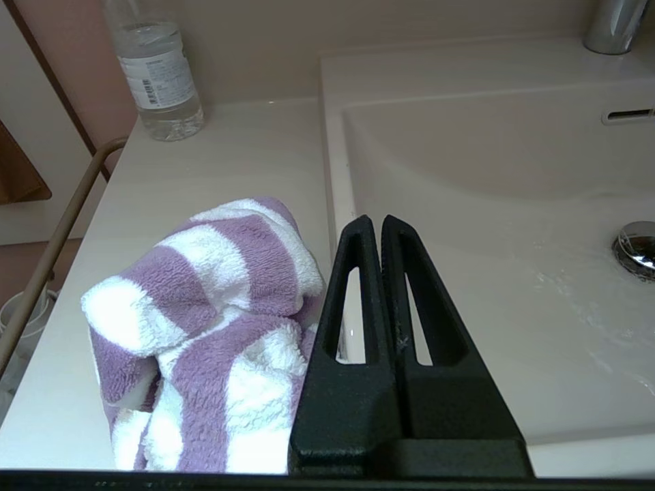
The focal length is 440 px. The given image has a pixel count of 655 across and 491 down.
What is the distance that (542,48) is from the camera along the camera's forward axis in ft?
1.588

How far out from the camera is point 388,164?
0.470 meters

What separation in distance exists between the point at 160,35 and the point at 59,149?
0.288m

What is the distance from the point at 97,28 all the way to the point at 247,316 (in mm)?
468

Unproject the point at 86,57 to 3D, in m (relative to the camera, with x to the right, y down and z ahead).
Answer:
(-0.295, -0.230, 0.549)

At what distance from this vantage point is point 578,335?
35.3 cm

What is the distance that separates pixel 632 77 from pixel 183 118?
1.570ft

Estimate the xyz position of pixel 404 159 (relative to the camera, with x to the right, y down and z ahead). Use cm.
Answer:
(8.1, -9.0, 46.9)

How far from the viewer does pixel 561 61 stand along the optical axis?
0.457 metres

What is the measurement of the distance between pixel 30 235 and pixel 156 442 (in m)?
0.781

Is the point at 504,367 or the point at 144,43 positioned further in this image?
the point at 144,43

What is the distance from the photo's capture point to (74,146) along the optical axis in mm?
644

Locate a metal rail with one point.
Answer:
(22, 307)

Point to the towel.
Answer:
[207, 307]

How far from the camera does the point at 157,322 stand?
19.4 centimetres

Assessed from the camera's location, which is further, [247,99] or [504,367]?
[247,99]

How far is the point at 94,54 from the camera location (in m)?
0.546

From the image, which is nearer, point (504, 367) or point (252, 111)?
point (504, 367)

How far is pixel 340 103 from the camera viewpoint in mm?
435
